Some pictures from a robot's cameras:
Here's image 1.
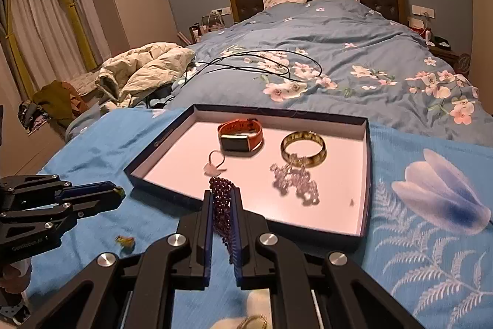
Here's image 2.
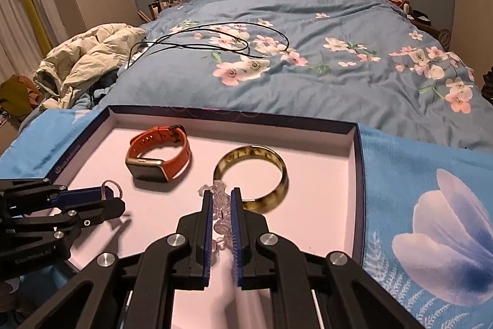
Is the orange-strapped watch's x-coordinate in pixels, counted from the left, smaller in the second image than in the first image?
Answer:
yes
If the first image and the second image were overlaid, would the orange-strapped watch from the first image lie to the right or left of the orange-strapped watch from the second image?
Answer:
right
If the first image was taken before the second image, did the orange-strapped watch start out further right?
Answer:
yes
